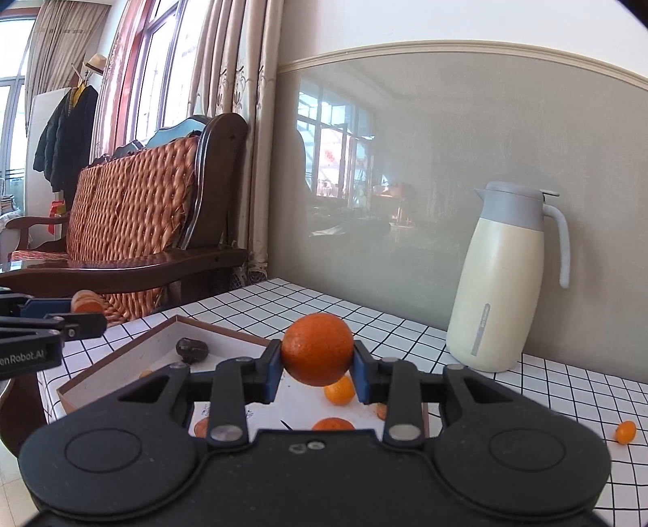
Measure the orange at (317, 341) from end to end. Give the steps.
Actual size ≈ 3.3 cm
Edges: (317, 313), (317, 386)
Apparent size = 386 − 313 = 73 px
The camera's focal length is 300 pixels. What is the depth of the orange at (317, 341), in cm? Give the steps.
Distance = focal length × actual size / apparent size = 300 × 3.3 / 73 = 13.6 cm
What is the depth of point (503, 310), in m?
0.355
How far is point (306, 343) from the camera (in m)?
0.125
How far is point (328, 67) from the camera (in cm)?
59.1
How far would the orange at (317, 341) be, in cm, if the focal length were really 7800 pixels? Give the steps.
Distance = focal length × actual size / apparent size = 7800 × 3.3 / 73 = 352.6 cm
